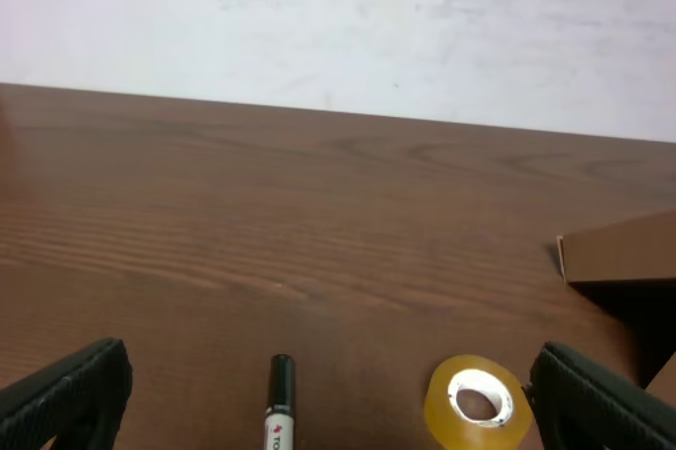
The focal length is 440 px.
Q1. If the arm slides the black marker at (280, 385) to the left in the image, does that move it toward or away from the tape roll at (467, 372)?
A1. Away from

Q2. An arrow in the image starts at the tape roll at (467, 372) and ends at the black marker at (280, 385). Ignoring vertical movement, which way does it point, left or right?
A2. Left

